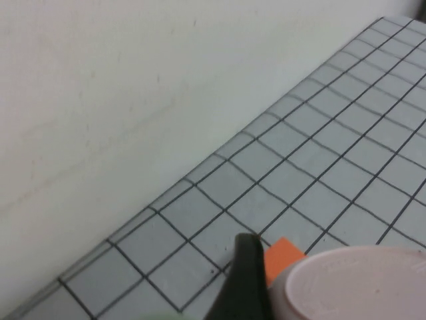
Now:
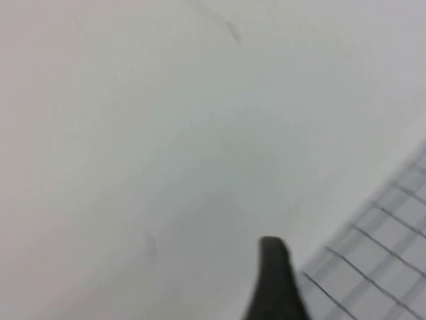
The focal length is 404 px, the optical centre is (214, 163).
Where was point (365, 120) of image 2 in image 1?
[273, 17]
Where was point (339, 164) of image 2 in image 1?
[242, 67]
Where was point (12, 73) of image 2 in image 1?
out of view
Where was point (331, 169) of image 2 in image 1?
[234, 70]
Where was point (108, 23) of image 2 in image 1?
out of view
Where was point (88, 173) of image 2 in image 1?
out of view
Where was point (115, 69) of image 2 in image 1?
out of view
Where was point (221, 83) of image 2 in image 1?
out of view
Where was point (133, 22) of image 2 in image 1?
out of view
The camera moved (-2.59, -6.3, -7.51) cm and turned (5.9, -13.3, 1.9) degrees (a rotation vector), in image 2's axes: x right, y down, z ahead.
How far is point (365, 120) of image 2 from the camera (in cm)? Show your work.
Same point in image 1: (273, 17)
Lens distortion: small
Without the rotation = (273, 17) rotated by (-5.9, 13.3, -1.9) degrees = (366, 52)
Disparity in y = 52 - 120 = -68 px
Pixels from centre = 52 - 163 = -111 px
Depth = (focal length * move down - pixels from centre * move ahead) / disparity = (404 * (-6.3) - (-111) * (-7.51)) / (-68) = (-2545.2 - 833.61) / (-68) = -3378.81 / (-68) = 49.7 cm
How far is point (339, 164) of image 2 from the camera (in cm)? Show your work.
Same point in image 1: (242, 67)
Lens distortion: small
Without the rotation = (242, 67) rotated by (-5.9, 13.3, -1.9) degrees = (335, 105)
Disparity in y = 105 - 164 = -59 px
Pixels from centre = 105 - 163 = -58 px
Depth = (focal length * move down - pixels from centre * move ahead) / disparity = (404 * (-6.3) - (-58) * (-7.51)) / (-59) = (-2545.2 - 435.58) / (-59) = -2980.78 / (-59) = 50.5 cm
